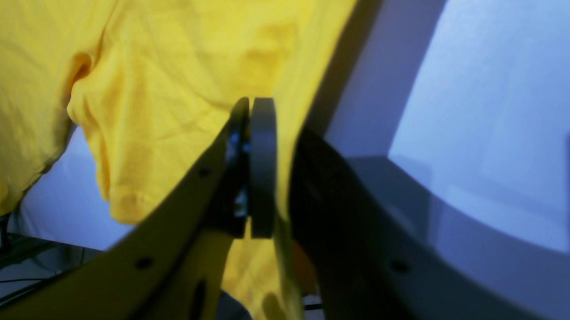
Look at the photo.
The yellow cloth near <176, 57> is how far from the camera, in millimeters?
157
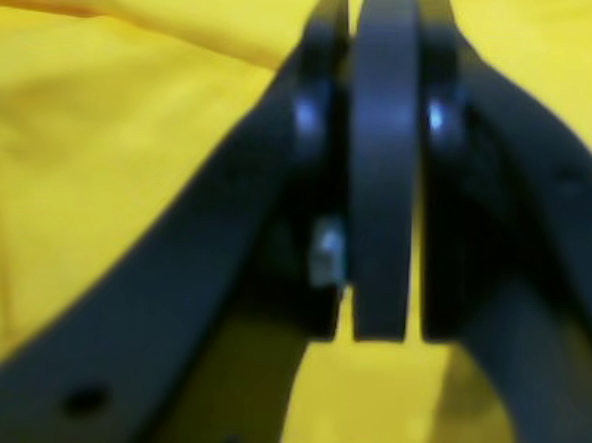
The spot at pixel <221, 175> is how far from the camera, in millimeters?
85
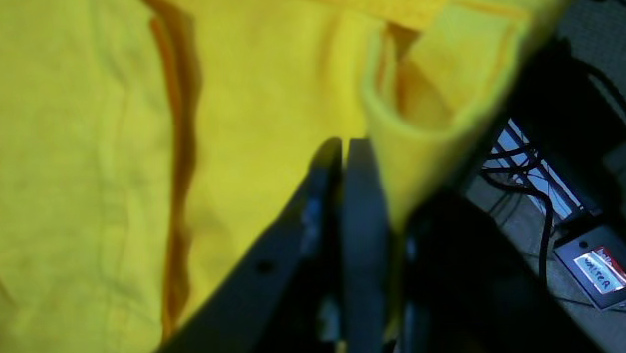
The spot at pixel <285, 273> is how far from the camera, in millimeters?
81
